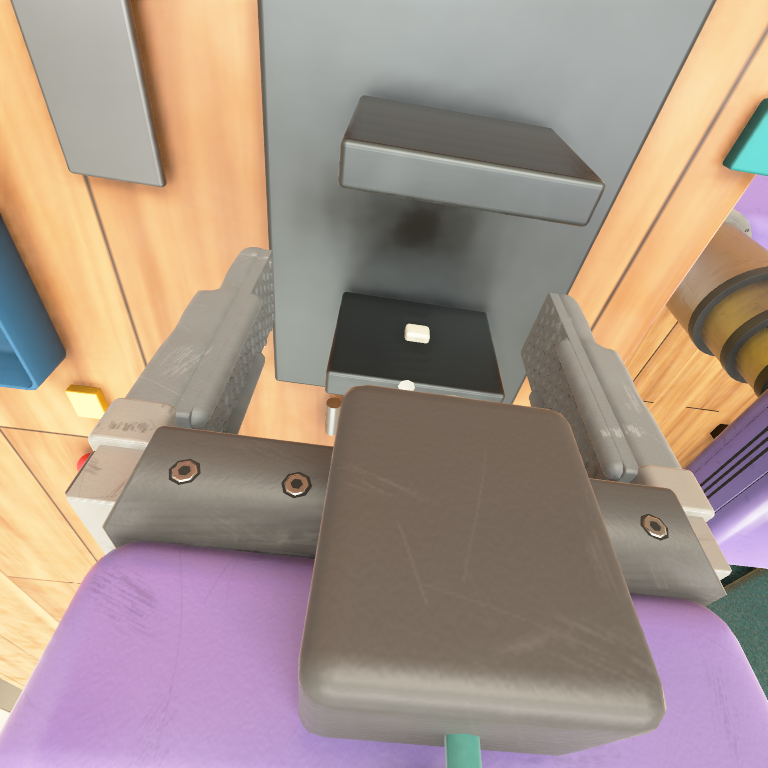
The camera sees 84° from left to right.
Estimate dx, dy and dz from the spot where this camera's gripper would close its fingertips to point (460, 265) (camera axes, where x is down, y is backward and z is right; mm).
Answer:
(-32, -63, 31)

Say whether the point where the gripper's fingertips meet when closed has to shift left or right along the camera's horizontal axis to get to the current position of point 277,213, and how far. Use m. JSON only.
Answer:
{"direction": "left", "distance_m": 0.059}

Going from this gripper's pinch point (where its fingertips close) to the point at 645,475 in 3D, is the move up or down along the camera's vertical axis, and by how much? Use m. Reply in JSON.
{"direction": "down", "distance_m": 0.049}

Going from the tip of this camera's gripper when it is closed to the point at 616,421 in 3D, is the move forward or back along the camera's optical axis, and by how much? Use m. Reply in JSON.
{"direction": "back", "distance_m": 0.050}

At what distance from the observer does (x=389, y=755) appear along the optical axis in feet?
0.152

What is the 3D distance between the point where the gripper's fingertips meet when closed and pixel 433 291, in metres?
0.079

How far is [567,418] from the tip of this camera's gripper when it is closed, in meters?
0.067

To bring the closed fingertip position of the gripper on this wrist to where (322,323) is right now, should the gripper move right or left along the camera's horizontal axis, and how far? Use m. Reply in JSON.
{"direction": "left", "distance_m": 0.044}

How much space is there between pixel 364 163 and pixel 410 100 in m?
0.068

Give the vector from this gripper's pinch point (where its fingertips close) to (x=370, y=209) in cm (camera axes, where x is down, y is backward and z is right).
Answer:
(-5.3, -4.6, -1.5)

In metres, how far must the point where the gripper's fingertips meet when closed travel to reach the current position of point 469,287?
0.084

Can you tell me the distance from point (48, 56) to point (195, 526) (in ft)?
0.694

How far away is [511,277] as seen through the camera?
0.222m

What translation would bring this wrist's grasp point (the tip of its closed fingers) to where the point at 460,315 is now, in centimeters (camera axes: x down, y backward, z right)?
(-0.8, -7.4, 3.3)

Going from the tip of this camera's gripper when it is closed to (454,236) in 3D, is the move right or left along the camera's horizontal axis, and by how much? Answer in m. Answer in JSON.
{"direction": "right", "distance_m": 0.026}

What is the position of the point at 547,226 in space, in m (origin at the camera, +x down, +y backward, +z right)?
(-0.075, -0.203, 0.078)

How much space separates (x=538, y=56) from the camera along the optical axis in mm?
159

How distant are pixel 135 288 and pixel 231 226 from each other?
0.077 m

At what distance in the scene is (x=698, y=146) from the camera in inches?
7.43

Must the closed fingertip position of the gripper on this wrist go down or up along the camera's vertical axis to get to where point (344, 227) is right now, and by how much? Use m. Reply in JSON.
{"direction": "up", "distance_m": 0.047}
